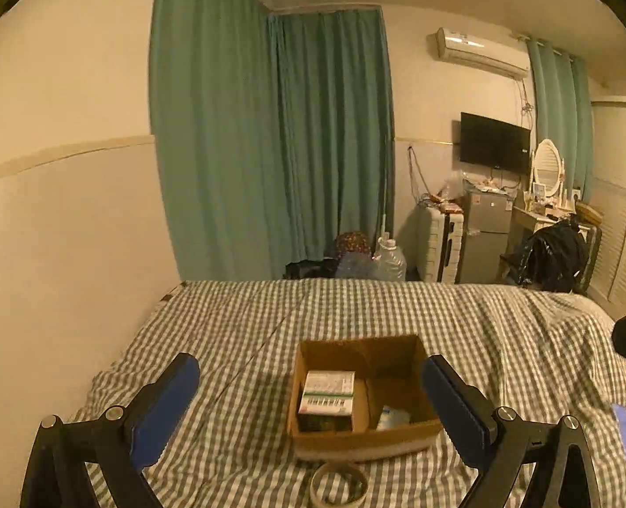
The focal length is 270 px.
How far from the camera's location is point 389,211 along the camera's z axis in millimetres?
2267

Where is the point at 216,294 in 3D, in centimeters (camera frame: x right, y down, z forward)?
(-28.5, 11.7, 75.9)

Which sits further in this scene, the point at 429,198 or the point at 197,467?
the point at 429,198

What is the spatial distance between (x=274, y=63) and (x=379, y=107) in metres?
0.955

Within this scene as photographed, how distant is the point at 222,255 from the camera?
1229mm

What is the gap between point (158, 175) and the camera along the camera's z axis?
0.717 metres

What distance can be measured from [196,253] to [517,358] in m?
1.123

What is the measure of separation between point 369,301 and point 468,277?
1.623m

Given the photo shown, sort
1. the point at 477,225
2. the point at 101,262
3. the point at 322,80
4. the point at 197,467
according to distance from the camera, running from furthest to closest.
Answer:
1. the point at 322,80
2. the point at 477,225
3. the point at 101,262
4. the point at 197,467

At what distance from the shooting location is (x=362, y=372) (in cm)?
46.6

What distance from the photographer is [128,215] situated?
1.930ft

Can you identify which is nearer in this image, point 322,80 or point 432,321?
point 432,321

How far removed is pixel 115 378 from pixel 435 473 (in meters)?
0.644

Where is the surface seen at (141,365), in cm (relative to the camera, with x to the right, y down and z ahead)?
(-38.6, 24.1, 48.1)

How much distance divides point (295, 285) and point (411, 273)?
1.708 metres

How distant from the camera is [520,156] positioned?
1.756m

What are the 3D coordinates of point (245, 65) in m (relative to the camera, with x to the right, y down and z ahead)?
(-0.406, -1.170, 1.339)

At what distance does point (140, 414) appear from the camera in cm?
5.9

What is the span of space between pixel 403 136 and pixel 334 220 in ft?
3.181

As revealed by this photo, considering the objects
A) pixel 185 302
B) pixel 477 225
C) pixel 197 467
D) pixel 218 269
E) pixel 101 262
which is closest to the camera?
pixel 197 467

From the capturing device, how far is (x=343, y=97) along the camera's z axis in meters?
2.015

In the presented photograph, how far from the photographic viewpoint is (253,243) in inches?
62.58
